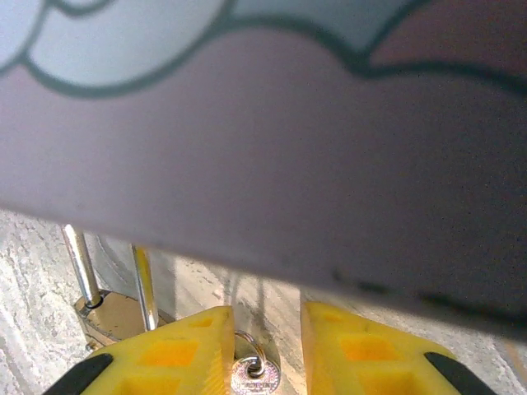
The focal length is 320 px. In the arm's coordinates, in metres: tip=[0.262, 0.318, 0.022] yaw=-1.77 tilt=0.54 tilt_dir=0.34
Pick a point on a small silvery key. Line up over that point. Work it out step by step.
Small silvery key: pixel (255, 376)
Where the gripper would land: (273, 313)
Gap right in the image: about -0.006 m
Gap up in the image: about -0.021 m
Image right, in the arm's axes = (cos(yaw), sin(yaw)) = (cos(-1.77), sin(-1.77)) = (-0.198, -0.980)
Image up, in the arm's axes = (-sin(yaw), cos(yaw)) = (0.980, -0.198)
Move = gap right * image right + gap up * image up = -0.006 * (-0.198, -0.980) + (-0.021) * (0.980, -0.198) = (-0.019, 0.010) m
New position = tip + move = (0.262, 0.318) + (-0.019, 0.010) = (0.243, 0.328) m
Distance to move = sqrt((-0.019)^2 + 0.010^2) = 0.021 m
Lined up before the move (within 0.02 m)? 0.021 >= 0.02, so no
